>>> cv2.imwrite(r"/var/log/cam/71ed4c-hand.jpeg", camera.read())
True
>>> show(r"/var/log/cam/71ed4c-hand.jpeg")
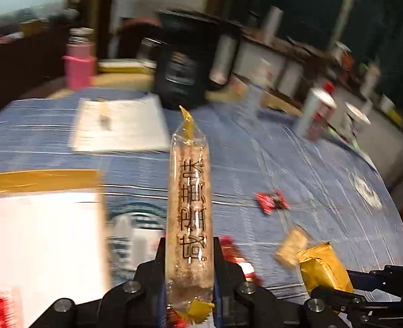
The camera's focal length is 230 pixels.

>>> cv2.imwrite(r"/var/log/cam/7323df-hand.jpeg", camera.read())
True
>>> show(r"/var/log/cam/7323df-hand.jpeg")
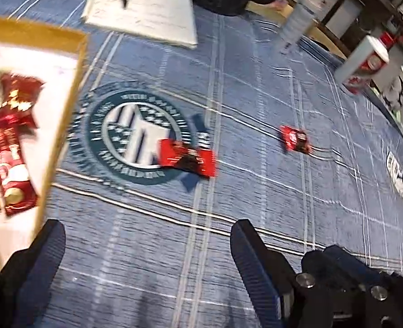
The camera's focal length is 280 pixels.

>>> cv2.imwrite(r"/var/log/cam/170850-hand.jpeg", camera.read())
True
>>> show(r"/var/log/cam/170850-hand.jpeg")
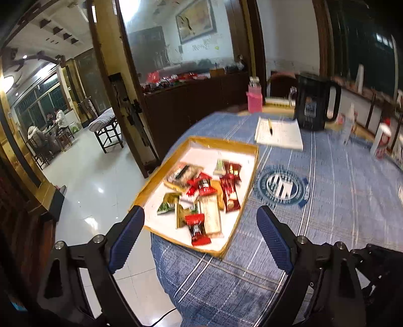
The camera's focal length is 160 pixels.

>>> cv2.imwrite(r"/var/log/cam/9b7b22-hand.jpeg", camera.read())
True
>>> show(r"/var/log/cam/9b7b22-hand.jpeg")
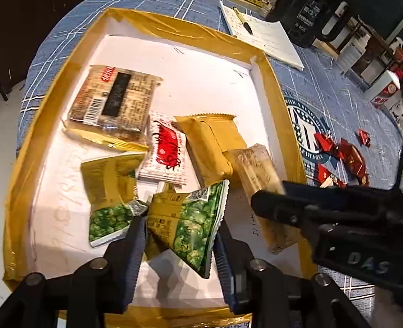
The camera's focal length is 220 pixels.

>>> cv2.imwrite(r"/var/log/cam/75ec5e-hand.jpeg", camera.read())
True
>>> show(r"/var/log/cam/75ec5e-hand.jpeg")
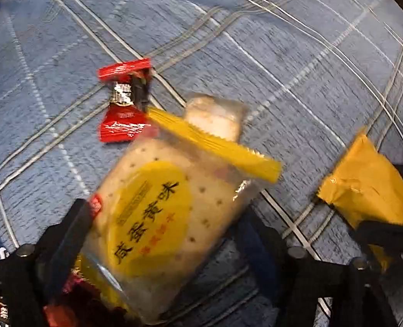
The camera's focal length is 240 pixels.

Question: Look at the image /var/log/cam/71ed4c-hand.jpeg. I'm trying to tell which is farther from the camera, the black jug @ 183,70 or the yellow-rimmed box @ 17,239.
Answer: the black jug

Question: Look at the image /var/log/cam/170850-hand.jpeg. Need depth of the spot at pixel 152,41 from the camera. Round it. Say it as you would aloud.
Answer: one hundred centimetres

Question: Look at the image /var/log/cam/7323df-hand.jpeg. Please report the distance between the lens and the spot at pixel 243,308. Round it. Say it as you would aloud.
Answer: twenty-five centimetres

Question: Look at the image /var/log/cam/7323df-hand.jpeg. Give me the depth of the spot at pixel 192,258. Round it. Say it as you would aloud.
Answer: twenty-five centimetres

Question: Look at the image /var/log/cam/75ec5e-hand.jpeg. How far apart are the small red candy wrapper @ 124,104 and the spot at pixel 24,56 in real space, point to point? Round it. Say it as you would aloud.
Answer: fourteen centimetres

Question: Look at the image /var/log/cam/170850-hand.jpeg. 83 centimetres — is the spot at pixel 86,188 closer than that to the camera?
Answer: no

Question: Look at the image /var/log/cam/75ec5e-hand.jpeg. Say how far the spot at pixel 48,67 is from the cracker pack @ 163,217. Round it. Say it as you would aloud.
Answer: seventeen centimetres

